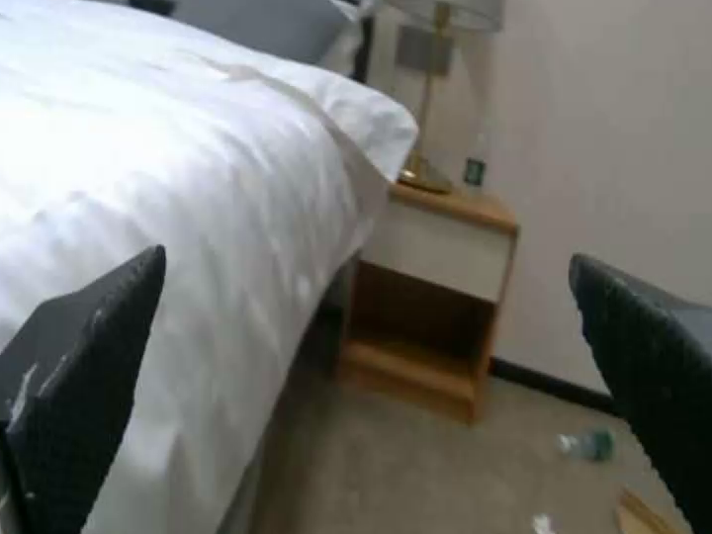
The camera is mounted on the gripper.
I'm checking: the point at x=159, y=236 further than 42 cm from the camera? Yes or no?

no

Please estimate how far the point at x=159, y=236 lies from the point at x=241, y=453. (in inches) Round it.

8

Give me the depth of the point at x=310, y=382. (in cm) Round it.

129

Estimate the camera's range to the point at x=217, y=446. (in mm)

341

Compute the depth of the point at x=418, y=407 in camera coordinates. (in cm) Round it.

133

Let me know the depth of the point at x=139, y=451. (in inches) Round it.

9

